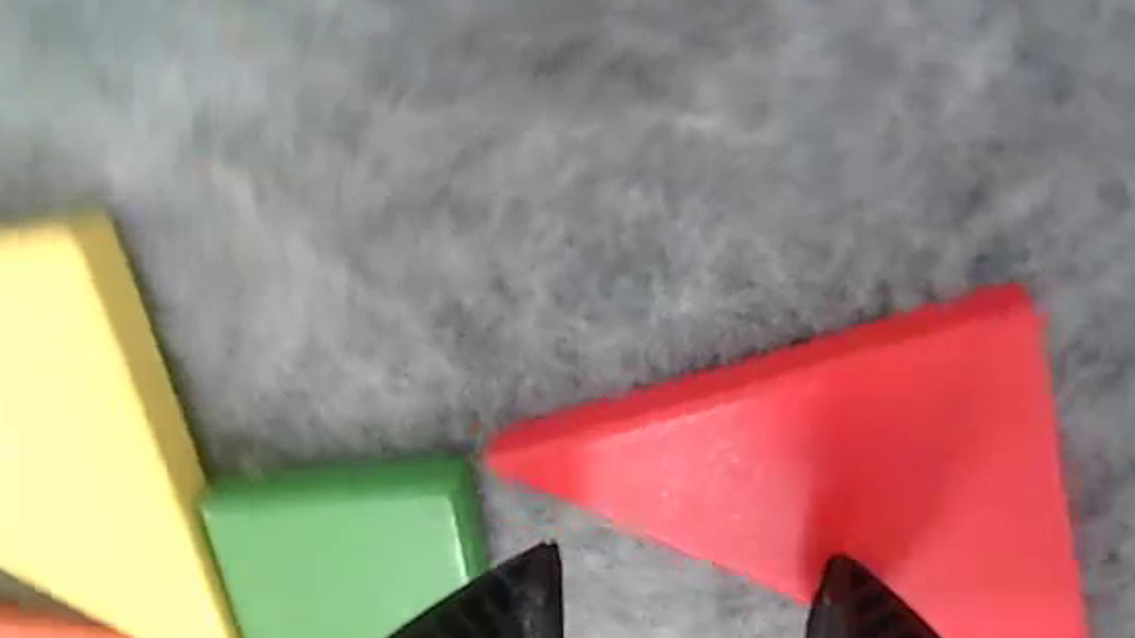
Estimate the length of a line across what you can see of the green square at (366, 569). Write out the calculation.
Real size ~ 3.6 cm
Edges: (228, 598), (485, 546)
Size in pixels = sqrt((485 - 228)**2 + (598 - 546)**2) = 262 px
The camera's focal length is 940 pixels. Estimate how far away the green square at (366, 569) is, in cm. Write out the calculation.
Distance from the camera = focal length * real size / size in pixels = 940 * 3.6 / 262 = 12.9 cm
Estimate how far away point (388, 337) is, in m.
0.118
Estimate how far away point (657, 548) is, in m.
0.131
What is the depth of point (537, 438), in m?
0.119
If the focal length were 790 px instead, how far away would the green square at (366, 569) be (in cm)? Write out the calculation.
Distance from the camera = focal length * real size / size in pixels = 790 * 3.6 / 262 = 10.9 cm
